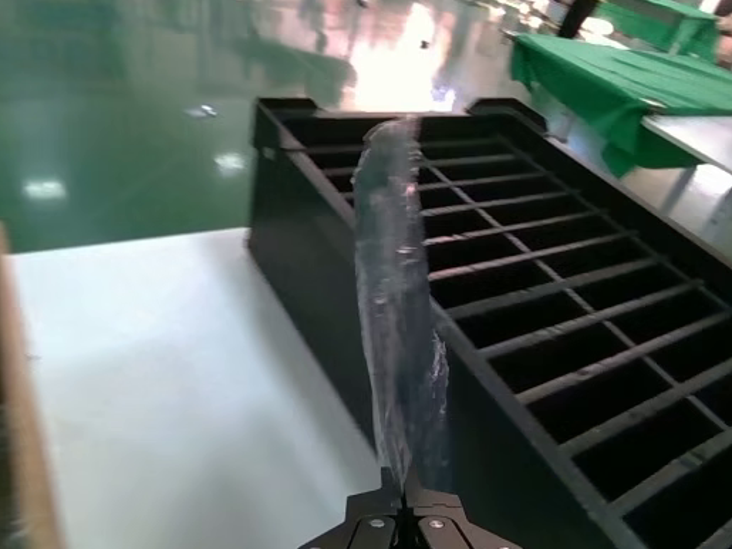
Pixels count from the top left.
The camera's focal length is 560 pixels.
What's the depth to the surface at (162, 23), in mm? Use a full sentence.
From the lens, the surface at (162, 23) is about 3514 millimetres away.

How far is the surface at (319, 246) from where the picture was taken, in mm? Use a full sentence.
Looking through the camera, the surface at (319, 246) is about 439 millimetres away.

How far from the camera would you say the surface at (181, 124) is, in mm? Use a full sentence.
The photo places the surface at (181, 124) at a depth of 2609 millimetres.

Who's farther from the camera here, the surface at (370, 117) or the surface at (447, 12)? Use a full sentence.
Of the pair the surface at (370, 117) and the surface at (447, 12), the one farther out is the surface at (447, 12).

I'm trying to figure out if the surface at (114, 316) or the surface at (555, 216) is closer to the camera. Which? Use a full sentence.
Between the surface at (114, 316) and the surface at (555, 216), the one more in the foreground is the surface at (114, 316).

